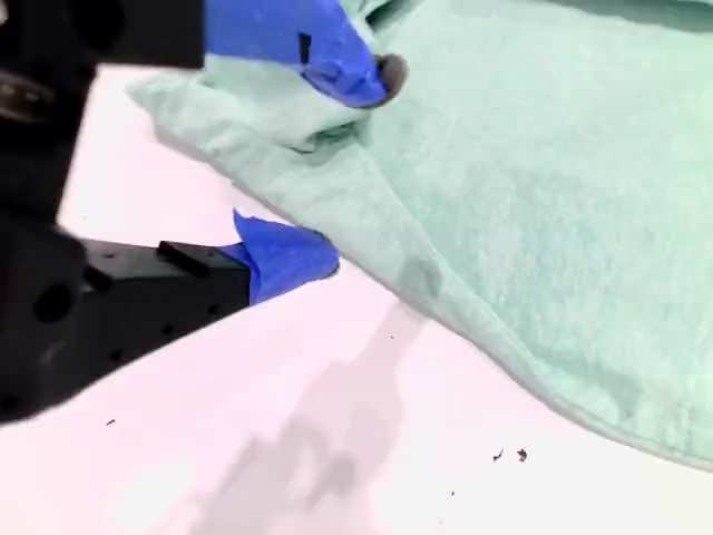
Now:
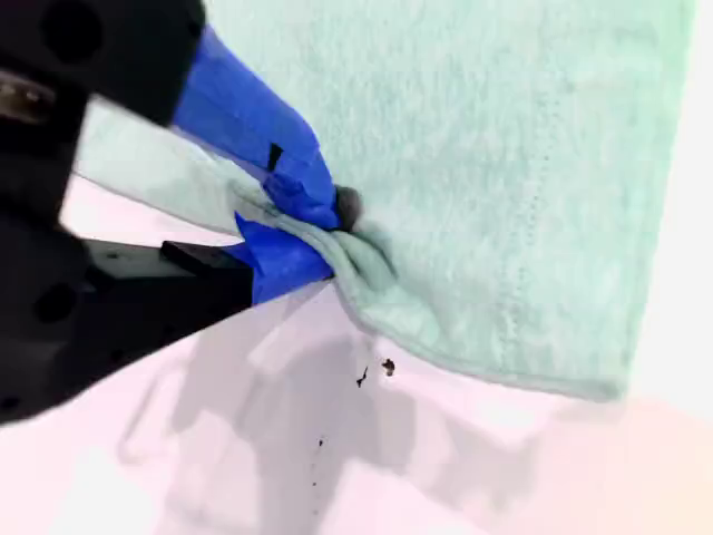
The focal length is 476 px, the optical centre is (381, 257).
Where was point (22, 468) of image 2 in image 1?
[120, 416]
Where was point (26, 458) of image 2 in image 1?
[126, 408]
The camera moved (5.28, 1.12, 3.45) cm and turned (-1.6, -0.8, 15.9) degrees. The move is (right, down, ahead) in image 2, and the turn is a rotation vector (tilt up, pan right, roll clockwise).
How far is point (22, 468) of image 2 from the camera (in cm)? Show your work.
Same point in image 1: (120, 416)
Lens distortion: too large to triangulate
Depth by eye ≈ 20.2 cm
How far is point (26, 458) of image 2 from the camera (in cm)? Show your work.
Same point in image 1: (126, 408)
Lens distortion: too large to triangulate
Depth by eye ≈ 20.2 cm
